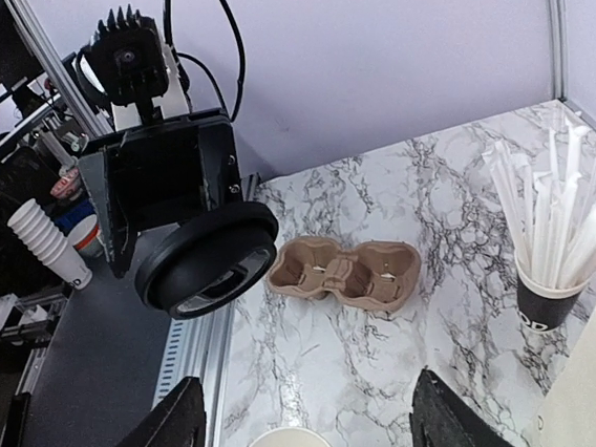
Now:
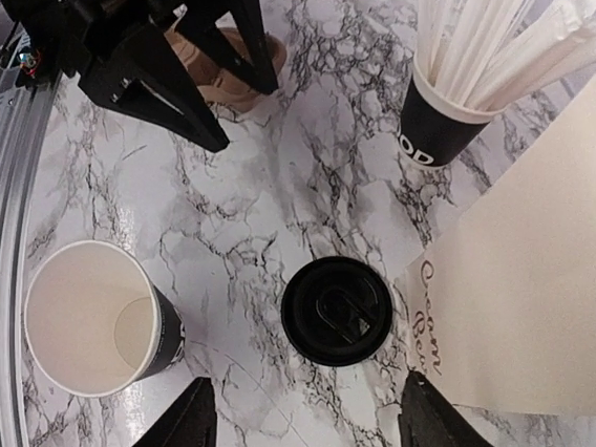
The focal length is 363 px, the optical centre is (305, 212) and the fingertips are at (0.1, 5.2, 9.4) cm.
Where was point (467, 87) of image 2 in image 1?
[554, 276]
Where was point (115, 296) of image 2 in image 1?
out of view
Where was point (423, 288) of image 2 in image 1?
[539, 435]
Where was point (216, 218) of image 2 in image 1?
[380, 399]
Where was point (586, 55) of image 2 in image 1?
out of view
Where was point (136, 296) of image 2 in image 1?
out of view
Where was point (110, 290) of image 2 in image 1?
out of view
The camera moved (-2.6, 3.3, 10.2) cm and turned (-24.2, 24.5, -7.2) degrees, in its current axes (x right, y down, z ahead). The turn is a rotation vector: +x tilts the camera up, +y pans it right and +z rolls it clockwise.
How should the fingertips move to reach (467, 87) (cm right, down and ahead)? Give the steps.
Same point in image 1: (554, 276)
Lens distortion: too large to triangulate
Estimated depth ≈ 22.3 cm
Right of the camera ≈ 11.2 cm
Down from the camera ≈ -8.6 cm
From the fingertips = (right, down, depth) - fingertips = (11.2, -8.6, 22.3) - (0.1, 5.2, 9.4) = (11.1, -13.8, 12.9) cm
Between the fingers? no
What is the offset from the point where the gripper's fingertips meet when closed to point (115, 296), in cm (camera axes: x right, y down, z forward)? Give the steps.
Same point in image 1: out of view, so can't triangulate
Estimated depth ≈ 24.9 cm
Right of the camera ≈ -14.6 cm
Down from the camera ≈ 6.4 cm
From the fingertips = (right, down, depth) - fingertips = (-14.6, 6.4, 24.9) - (0.1, 5.2, 9.4) = (-14.7, 1.2, 15.5) cm
Between the fingers? no
